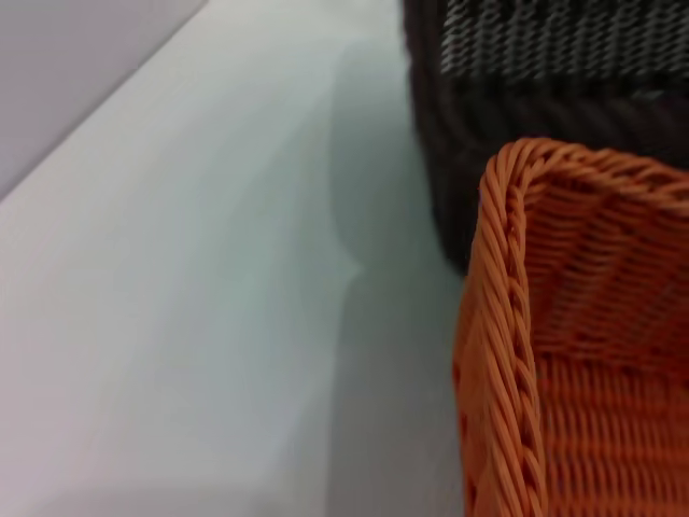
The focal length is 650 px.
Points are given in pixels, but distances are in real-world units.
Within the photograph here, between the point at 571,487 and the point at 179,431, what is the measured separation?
20.7 centimetres

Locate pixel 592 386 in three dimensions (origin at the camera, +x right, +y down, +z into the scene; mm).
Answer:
(146, 72, 379)

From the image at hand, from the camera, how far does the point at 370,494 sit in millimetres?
341

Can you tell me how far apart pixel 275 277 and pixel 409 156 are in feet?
0.486

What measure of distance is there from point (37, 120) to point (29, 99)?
0.052 ft

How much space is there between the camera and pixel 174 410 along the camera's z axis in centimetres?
36.1

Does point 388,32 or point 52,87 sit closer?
point 52,87

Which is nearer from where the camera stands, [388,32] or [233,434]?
[233,434]

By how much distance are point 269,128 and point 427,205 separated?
5.33 inches

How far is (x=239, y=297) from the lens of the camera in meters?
0.408

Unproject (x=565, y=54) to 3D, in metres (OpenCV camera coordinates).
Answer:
(0.184, -0.167, 0.534)

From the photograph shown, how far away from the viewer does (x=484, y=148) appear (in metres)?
0.364

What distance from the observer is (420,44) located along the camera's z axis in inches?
16.17

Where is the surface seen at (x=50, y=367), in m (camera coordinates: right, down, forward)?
(-0.161, 0.060, 0.370)

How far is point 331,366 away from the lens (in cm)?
38.2

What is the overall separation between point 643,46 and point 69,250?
465 mm

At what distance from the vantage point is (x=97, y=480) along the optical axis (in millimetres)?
337

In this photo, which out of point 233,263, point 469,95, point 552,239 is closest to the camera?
point 552,239

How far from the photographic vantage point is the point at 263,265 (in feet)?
1.393

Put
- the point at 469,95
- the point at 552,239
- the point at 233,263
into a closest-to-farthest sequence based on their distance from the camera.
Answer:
the point at 552,239 < the point at 233,263 < the point at 469,95

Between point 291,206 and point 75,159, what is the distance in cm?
15.5

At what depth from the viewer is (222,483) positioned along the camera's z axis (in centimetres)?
34.0

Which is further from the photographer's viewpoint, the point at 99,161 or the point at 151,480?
the point at 99,161
